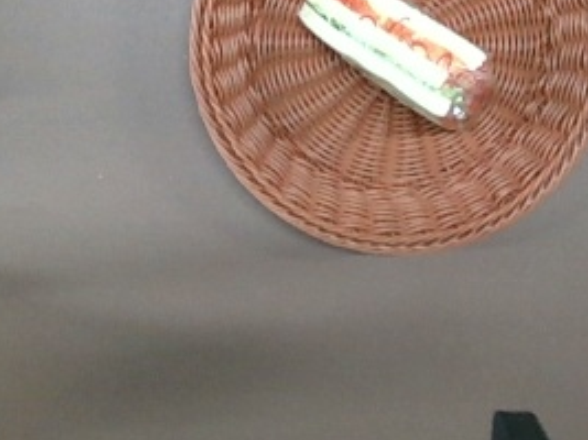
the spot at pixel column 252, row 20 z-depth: 0.612 m
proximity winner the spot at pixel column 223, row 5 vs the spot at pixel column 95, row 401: the spot at pixel column 223, row 5
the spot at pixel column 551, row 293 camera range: 0.668 m
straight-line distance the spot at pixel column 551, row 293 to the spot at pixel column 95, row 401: 0.367 m
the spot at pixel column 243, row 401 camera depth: 0.687 m
